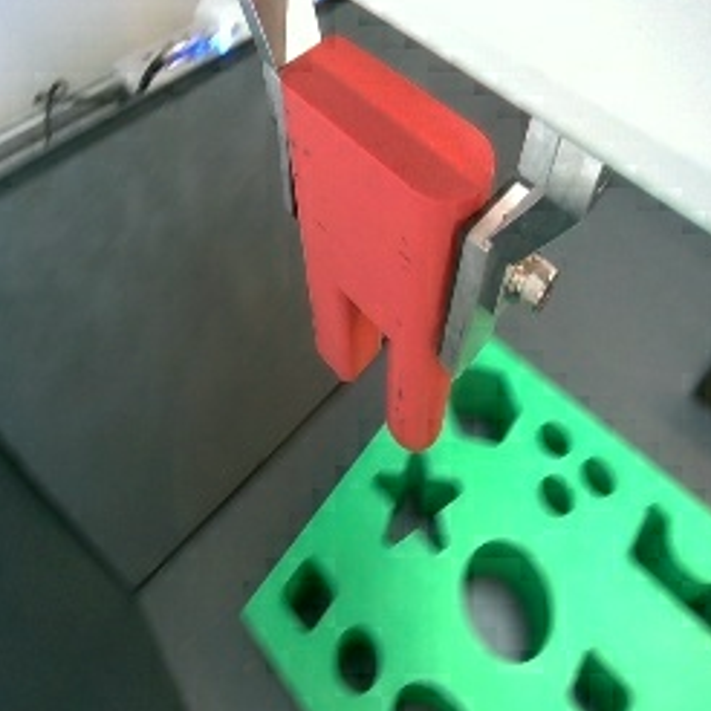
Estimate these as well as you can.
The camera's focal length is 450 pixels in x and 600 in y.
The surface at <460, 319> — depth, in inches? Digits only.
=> 5.1
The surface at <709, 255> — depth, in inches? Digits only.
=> 18.1
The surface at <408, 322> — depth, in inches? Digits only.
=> 5.6
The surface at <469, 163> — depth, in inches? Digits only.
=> 4.5
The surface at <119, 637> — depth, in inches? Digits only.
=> 10.8
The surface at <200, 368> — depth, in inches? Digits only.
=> 13.1
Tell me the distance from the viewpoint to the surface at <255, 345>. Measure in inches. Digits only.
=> 13.9
